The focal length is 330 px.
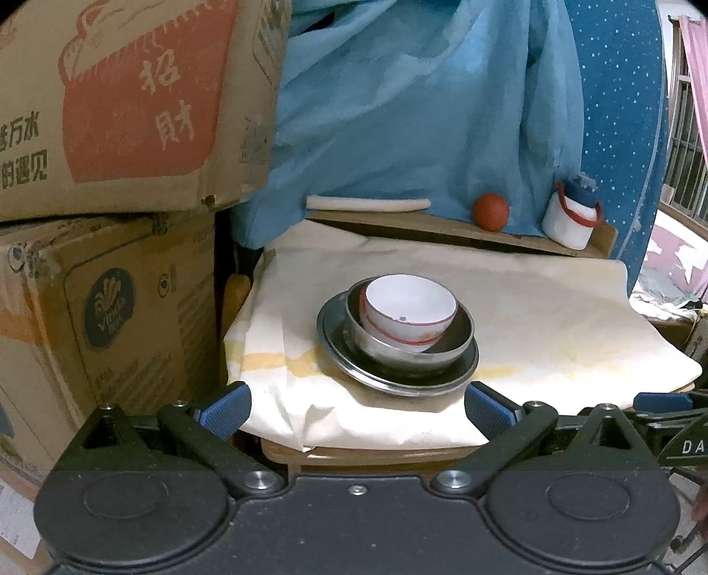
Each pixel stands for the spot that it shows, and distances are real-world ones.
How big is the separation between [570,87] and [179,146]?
2.264 feet

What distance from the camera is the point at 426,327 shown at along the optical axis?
0.909 ft

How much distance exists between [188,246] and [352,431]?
0.616 feet

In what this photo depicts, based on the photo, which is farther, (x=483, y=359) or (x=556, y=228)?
(x=556, y=228)

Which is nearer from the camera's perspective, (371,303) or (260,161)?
(260,161)

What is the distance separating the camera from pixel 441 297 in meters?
0.311

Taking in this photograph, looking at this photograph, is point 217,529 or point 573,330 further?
point 573,330

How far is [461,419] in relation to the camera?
273 millimetres

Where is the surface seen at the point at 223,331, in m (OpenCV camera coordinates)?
(-0.132, 0.021, 0.321)

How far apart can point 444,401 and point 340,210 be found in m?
0.336

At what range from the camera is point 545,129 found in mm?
412

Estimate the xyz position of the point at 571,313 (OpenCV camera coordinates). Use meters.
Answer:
(0.360, 0.005, 0.466)

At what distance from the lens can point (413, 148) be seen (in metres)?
0.510

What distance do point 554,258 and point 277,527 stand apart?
0.682 metres

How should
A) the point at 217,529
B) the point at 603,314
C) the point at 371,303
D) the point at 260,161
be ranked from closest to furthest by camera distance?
1. the point at 217,529
2. the point at 260,161
3. the point at 371,303
4. the point at 603,314

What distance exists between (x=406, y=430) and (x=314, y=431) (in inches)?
2.84

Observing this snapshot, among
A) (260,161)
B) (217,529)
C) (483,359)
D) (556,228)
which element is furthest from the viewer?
(556,228)

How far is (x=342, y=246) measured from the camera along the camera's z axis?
52.5cm

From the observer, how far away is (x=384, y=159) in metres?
0.506

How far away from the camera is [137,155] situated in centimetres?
12.6

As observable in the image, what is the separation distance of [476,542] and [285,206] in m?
0.422

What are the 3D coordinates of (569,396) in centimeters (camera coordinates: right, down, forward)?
(24.2, 9.6, 30.6)

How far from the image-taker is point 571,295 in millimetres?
519
